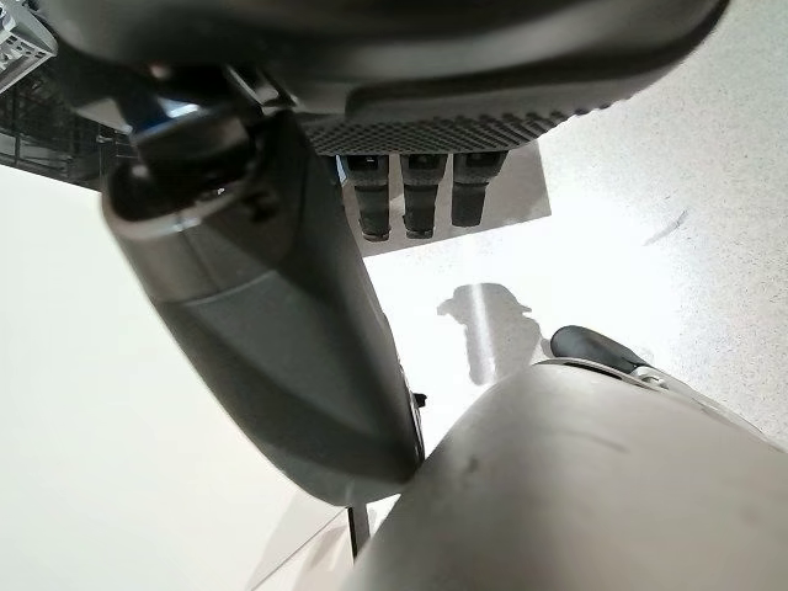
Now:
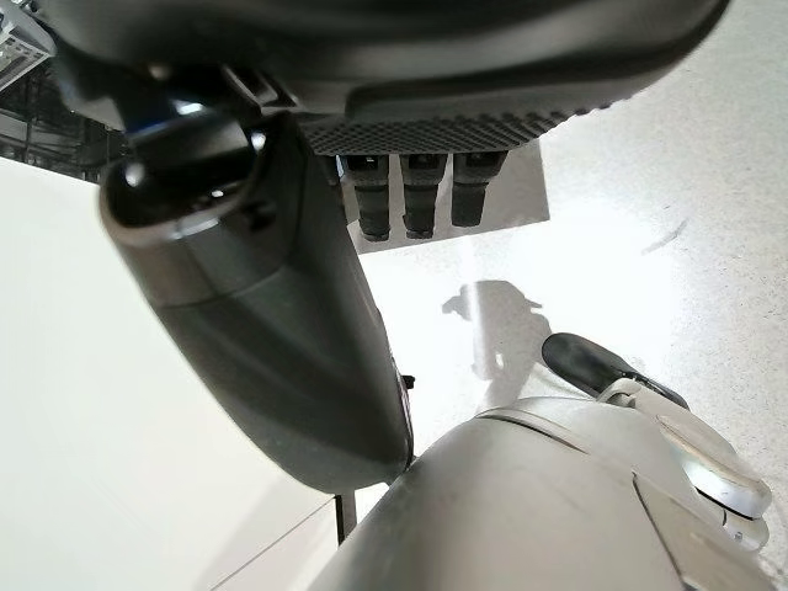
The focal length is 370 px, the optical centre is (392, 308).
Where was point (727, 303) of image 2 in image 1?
[732, 290]
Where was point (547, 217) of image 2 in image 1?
[548, 213]
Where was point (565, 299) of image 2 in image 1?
[571, 294]
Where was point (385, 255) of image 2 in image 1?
[386, 257]
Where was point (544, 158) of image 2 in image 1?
[545, 156]
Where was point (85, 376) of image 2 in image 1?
[91, 390]
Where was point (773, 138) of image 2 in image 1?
[768, 125]
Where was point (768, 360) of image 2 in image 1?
[777, 344]
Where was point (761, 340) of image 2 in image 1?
[768, 325]
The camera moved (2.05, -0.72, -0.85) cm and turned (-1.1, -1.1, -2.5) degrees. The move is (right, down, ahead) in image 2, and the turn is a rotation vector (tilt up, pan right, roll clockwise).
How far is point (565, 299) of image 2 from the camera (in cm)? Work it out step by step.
In image 1: (571, 294)
Lens distortion: small
Corrected for the turn = (571, 294) rotated by (1.1, 1.1, 2.5) degrees = (581, 295)
Disparity in x = 581 - 565 = 16 px
Pixels from centre = 581 - 392 = 189 px
Depth = (focal length · move right - pixels from centre · move ahead) / disparity = (370 · 2.05 - 189 · (-0.85)) / 16 = (758.5 - (-160.65)) / 16 = 919.15 / 16 = 57.4 cm
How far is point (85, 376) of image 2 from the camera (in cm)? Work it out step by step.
In image 1: (91, 390)
Lens distortion: small
Corrected for the turn = (91, 390) rotated by (1.1, 1.1, 2.5) degrees = (101, 369)
Disparity in x = 101 - 85 = 16 px
Pixels from centre = 101 - 392 = -291 px
Depth = (focal length · move right - pixels from centre · move ahead) / disparity = (370 · 2.05 - (-291) · (-0.85)) / 16 = (758.5 - 247.35) / 16 = 511.15 / 16 = 31.9 cm
